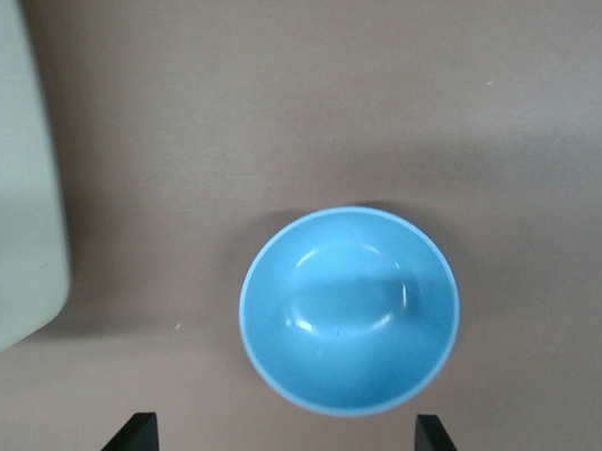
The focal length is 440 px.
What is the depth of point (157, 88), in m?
0.283
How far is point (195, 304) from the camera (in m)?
0.320
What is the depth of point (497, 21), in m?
0.273
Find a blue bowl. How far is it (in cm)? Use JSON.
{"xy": [351, 307], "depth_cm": 30.7}
